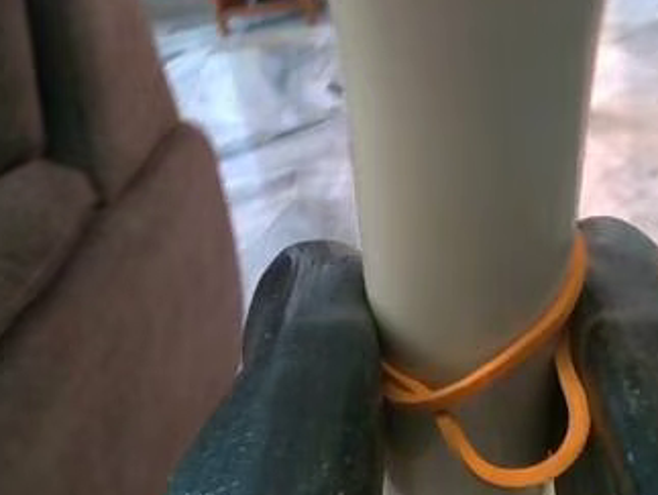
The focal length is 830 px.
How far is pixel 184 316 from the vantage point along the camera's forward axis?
1006 mm

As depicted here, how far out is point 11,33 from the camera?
2.775ft

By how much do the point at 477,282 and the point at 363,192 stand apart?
0.013 m

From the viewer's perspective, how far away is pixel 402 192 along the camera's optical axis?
6.8 centimetres

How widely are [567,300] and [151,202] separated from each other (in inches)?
35.69

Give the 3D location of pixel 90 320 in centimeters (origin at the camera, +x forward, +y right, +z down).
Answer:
(84.9, -23.3, 7.2)

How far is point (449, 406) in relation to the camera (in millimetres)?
78

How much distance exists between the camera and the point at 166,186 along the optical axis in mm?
983

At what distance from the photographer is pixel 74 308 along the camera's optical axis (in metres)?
0.837

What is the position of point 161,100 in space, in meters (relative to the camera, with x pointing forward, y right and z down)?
(1.012, -0.197, -0.176)

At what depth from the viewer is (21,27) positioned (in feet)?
2.802

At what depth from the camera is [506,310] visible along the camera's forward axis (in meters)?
0.073

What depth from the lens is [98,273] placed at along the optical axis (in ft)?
2.833

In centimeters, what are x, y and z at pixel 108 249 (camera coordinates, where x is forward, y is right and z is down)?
(88.0, -22.4, 0.1)
